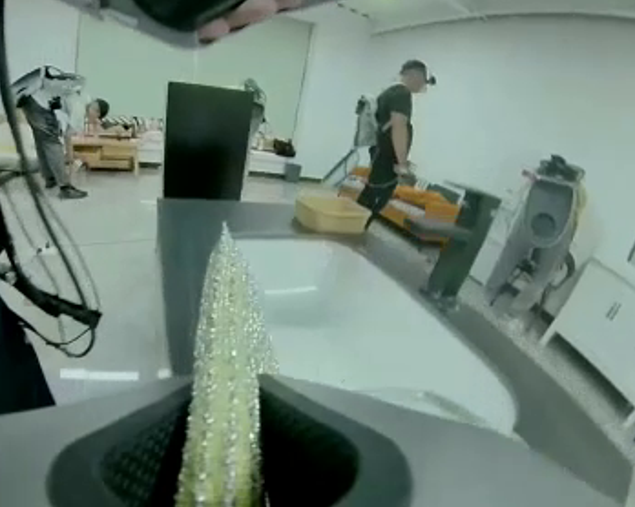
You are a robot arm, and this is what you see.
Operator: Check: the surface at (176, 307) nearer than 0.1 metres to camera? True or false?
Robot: False
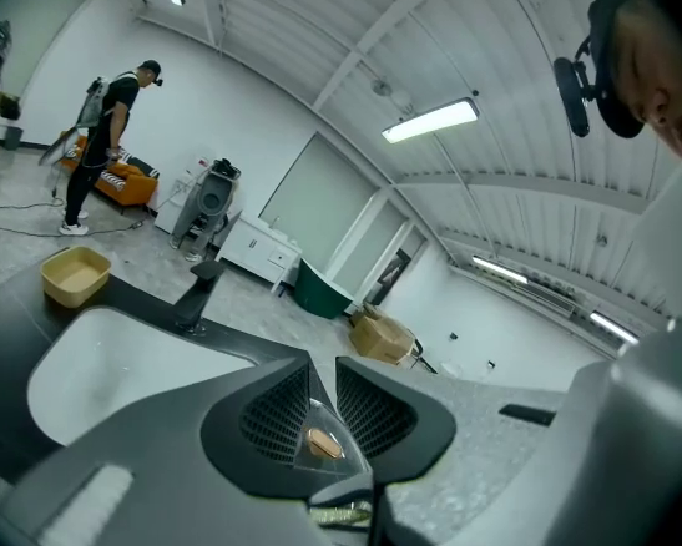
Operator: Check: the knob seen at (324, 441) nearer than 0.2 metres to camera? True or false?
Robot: False
